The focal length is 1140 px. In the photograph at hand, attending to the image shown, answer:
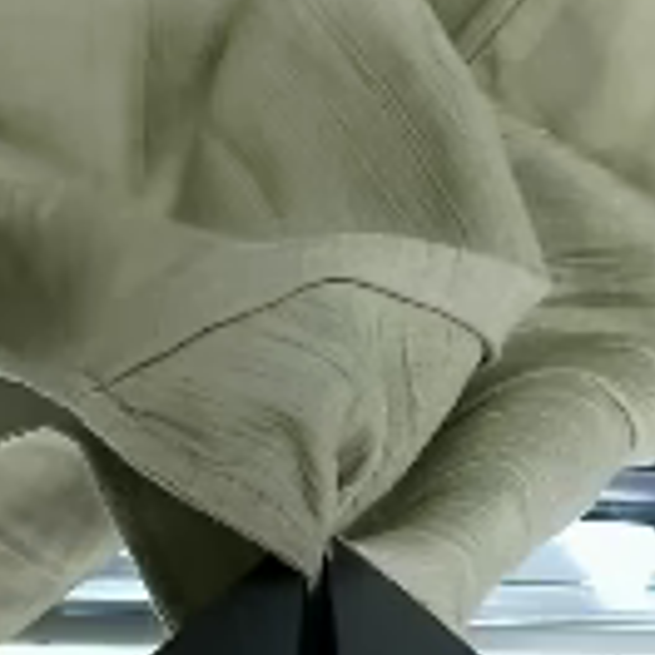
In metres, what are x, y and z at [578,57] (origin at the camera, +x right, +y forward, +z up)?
(0.065, 0.307, 0.070)

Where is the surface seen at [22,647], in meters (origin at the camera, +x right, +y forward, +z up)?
(-0.108, 0.391, -0.113)

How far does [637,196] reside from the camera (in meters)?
0.309

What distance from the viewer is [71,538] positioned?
1.194 ft

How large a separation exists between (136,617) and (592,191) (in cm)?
21.1

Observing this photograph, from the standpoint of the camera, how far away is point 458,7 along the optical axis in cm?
30.5

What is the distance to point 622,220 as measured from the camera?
11.99 inches

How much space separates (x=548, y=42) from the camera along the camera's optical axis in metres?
0.307

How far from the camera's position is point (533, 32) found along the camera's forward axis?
0.306 m

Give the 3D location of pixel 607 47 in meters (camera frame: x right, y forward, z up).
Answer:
(0.073, 0.306, 0.072)

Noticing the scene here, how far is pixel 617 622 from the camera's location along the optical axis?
1.297 ft

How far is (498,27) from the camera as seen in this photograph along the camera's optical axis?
306 millimetres

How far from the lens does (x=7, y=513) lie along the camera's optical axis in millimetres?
363
